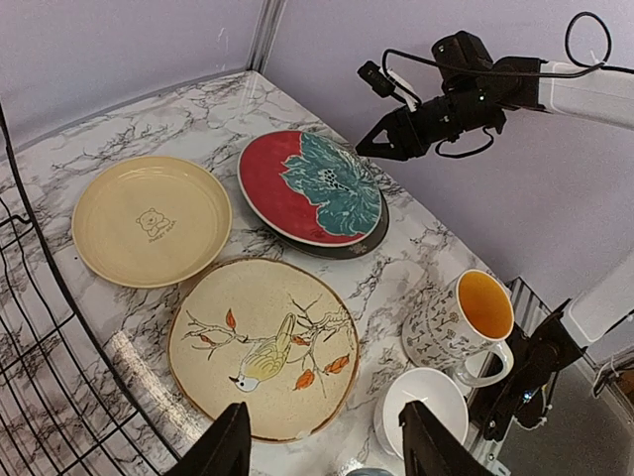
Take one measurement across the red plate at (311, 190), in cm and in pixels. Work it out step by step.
True span ≈ 21.1 cm
Opposite edges: (241, 154), (377, 223)
Apparent span = √((377 − 241)² + (223 − 154)²) = 153 px
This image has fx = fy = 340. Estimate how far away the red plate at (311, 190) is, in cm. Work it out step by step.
Depth = focal length × true span / apparent span = 340 × 21.1 / 153 = 46.9 cm
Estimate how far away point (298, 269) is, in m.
0.384
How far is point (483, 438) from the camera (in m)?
0.353
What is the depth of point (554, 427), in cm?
39.6
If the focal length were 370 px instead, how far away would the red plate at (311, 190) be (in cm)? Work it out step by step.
Depth = focal length × true span / apparent span = 370 × 21.1 / 153 = 51.0 cm
